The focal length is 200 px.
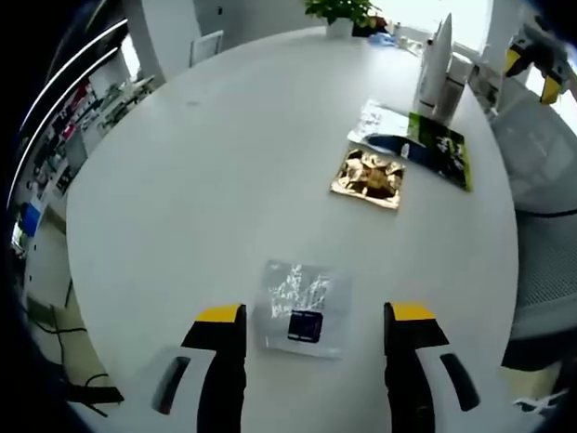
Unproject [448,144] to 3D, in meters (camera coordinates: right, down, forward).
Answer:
(0.208, -0.099, 0.184)

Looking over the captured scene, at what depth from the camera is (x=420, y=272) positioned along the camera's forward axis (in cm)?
12.3

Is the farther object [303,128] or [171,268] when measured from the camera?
[303,128]

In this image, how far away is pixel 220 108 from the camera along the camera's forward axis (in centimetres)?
29.7

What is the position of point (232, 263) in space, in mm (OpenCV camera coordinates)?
(-45, 37, 152)

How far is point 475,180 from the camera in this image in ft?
0.507

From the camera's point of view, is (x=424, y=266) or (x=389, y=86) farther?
(x=389, y=86)

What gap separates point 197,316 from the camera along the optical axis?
0.434 feet

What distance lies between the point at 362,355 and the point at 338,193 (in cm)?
13.4

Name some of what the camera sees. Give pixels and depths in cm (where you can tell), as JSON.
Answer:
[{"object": "white counter", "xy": [205, 169], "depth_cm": 21.5}, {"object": "small clear sachet", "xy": [304, 308]}, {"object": "green-and-black pouch", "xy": [439, 147], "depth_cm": 18.2}, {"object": "silvery pouch", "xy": [379, 123], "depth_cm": 21.4}]

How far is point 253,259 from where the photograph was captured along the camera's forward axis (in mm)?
151

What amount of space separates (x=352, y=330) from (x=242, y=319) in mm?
74

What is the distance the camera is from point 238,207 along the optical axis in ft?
0.585

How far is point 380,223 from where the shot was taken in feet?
0.492

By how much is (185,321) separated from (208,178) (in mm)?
148

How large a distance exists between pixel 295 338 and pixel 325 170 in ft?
0.491

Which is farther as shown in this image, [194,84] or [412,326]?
[194,84]

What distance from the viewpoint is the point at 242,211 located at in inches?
6.91
